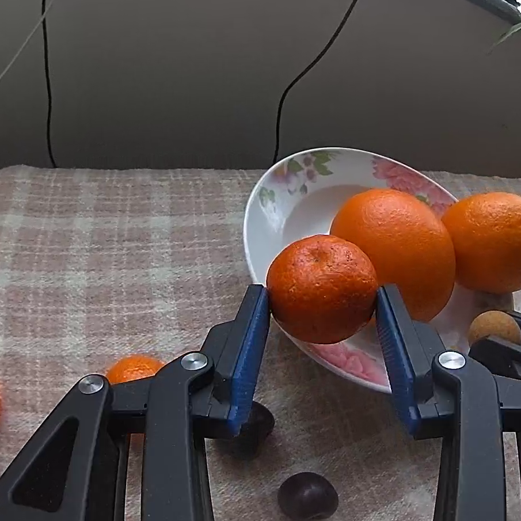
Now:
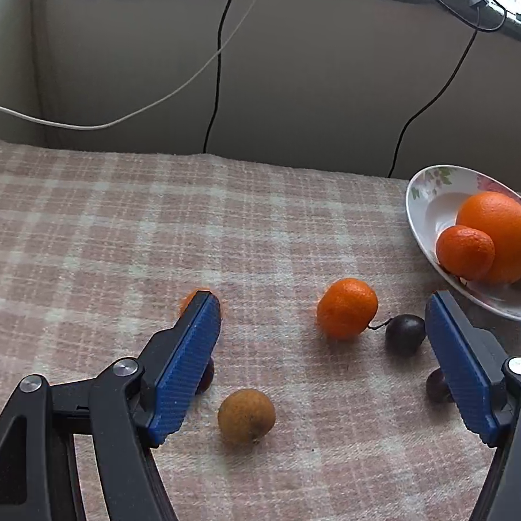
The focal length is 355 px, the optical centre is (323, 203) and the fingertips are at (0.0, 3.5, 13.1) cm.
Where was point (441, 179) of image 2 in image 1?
[316, 169]
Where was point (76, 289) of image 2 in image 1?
out of view
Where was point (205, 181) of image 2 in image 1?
[2, 206]
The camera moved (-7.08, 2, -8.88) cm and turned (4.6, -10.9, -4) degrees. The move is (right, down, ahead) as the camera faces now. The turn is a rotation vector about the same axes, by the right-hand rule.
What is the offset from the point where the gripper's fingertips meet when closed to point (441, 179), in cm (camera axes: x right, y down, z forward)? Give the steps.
Match in image 1: (316, 169)
Lens distortion: too large to triangulate
Estimated depth: about 32.5 cm
Right of the camera: about 11.3 cm
Down from the camera: about -2.2 cm
Offset = (right, down, depth) - fingertips = (11.3, -2.2, 32.5) - (0.0, 3.5, 13.1) = (11.3, -5.7, 19.4) cm
Would the fingertips close on that exact spot? no
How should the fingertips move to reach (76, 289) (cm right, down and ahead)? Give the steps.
Match in image 1: out of view, so can't triangulate
Estimated depth: about 17.7 cm
Right of the camera: about -15.3 cm
Down from the camera: about 5.3 cm
Offset = (right, down, depth) - fingertips = (-15.3, 5.3, 17.7) - (0.0, 3.5, 13.1) = (-15.3, 1.8, 4.6) cm
Would the fingertips close on that exact spot? no
